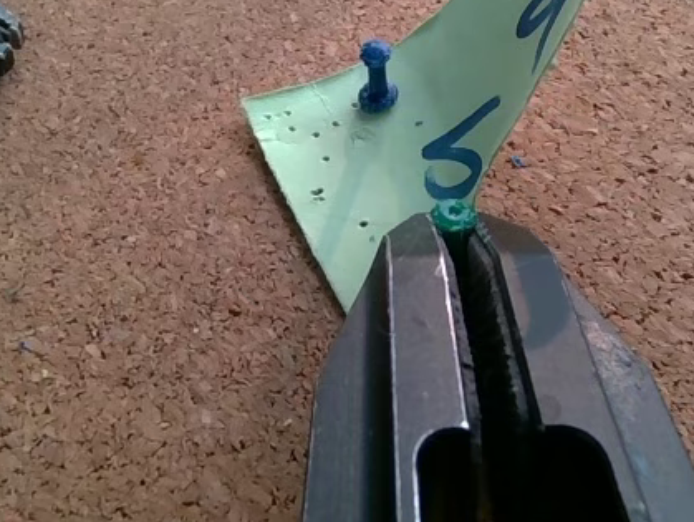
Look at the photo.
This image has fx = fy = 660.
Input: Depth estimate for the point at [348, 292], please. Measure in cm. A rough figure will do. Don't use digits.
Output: ten centimetres
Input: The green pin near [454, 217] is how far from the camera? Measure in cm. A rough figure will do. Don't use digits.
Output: nine centimetres
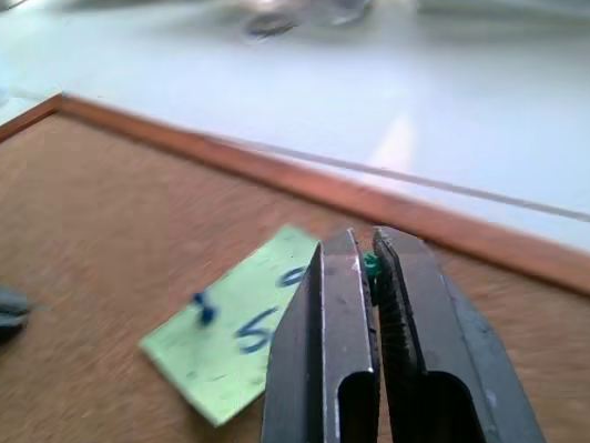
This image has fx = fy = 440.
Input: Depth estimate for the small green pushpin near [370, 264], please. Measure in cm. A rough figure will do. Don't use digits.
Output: nine centimetres
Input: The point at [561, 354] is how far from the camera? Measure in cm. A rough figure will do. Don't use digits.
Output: thirteen centimetres
